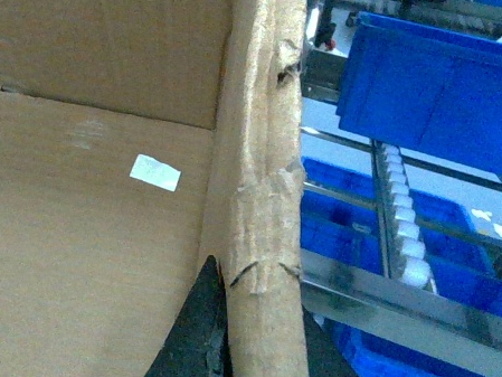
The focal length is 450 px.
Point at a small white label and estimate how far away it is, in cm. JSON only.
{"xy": [149, 170], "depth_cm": 28.1}
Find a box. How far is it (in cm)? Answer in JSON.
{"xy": [69, 35], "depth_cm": 24.9}
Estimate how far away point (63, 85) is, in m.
0.292
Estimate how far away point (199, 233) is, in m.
0.262
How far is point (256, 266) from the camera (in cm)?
7.0
